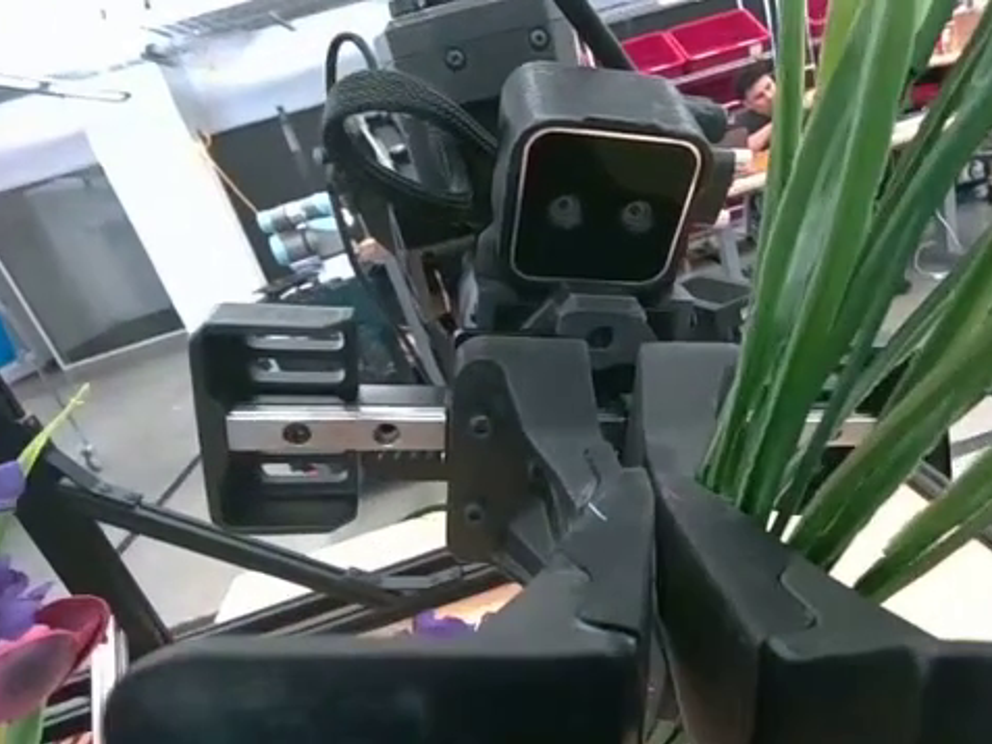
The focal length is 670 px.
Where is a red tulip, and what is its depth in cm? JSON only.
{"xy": [32, 663], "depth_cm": 22.0}
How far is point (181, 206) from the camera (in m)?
4.380
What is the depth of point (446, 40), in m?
0.195
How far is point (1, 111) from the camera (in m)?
4.037
